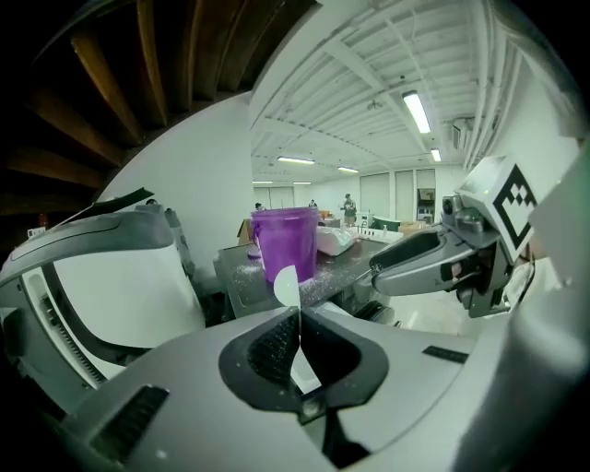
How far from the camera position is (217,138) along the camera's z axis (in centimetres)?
117.3

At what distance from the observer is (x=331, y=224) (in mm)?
4338

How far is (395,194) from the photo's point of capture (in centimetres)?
448.3

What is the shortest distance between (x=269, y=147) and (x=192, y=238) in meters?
3.016

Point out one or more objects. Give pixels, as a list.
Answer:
- thin white scoop [288, 284]

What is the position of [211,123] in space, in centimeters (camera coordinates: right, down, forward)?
(-89.2, -120.8, 108.5)

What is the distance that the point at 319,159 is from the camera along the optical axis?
416.8cm

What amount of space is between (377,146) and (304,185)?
116.65 inches

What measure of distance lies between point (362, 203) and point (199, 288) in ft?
19.492

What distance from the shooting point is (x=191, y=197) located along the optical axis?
115.7cm

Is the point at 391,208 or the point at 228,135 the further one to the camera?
the point at 391,208

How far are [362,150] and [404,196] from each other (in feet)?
8.354

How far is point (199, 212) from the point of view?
48.62 inches

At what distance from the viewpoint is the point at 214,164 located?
122.9cm

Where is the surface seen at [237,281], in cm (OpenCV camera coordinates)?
(-14.9, 11.1, 32.7)

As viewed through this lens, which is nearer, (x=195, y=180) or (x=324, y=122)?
(x=195, y=180)

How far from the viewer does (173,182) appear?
102.6 cm

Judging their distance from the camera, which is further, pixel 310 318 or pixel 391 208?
pixel 391 208
